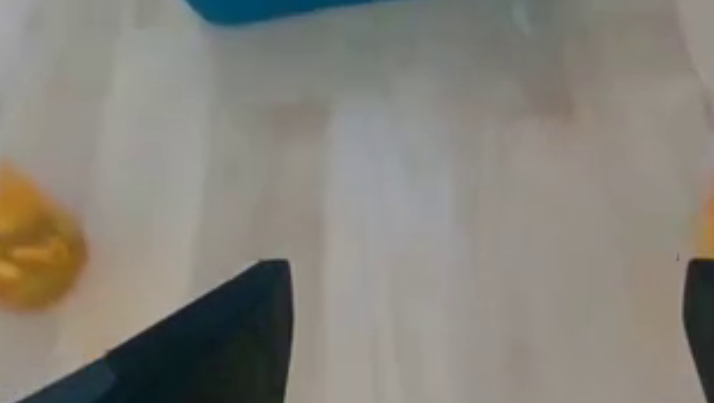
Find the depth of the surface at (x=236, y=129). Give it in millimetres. 300
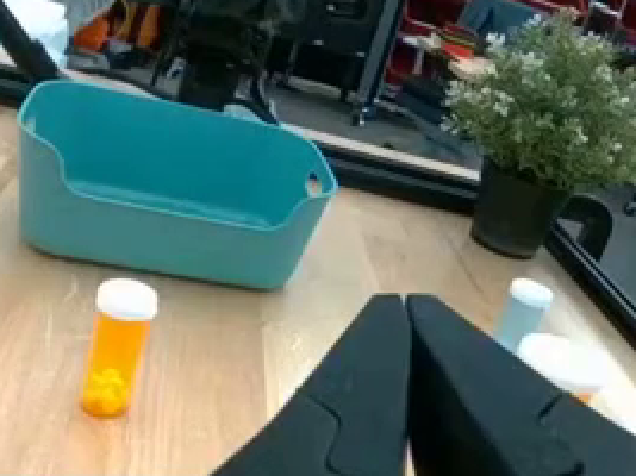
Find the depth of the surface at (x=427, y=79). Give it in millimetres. 3655
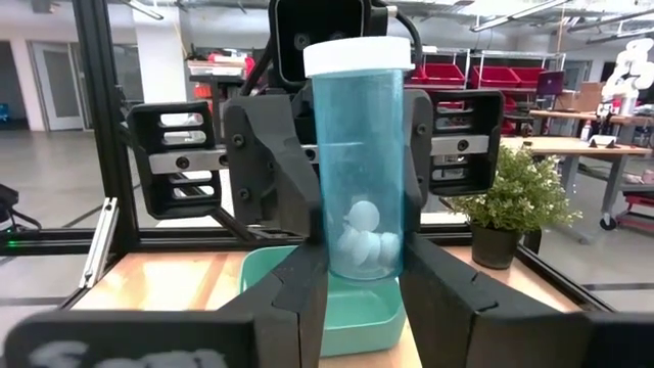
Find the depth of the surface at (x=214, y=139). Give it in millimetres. 171
